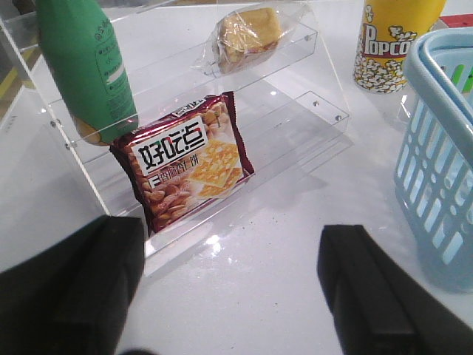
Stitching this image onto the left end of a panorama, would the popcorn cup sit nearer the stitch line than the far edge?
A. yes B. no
A.
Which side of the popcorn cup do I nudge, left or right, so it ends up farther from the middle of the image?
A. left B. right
A.
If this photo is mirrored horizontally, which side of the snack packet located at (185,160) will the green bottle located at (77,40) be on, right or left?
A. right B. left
A.
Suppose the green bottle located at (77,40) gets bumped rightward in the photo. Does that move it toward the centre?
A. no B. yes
B.
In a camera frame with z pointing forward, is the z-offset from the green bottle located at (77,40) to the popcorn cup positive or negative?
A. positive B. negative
A.
